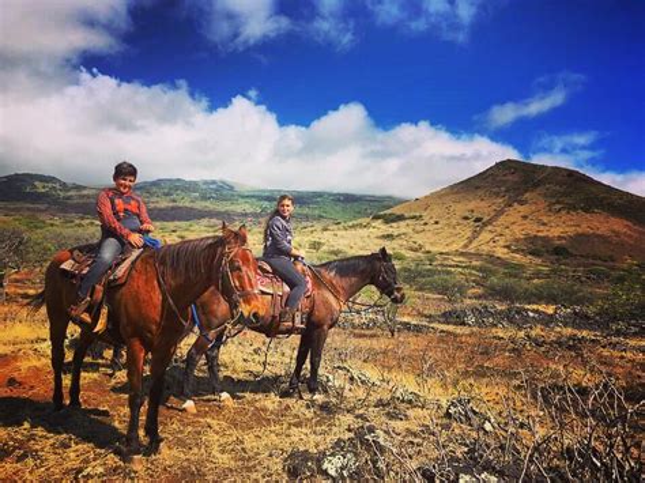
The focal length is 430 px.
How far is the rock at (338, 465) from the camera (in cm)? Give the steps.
Endpoints: (320, 465), (357, 465)
Actual size: about 39.1 cm
Apparent size = 357 - 320 = 37 px
Distance from the camera = focal length * actual size / apparent size = 430 * 39.1 / 37 = 454.4 cm
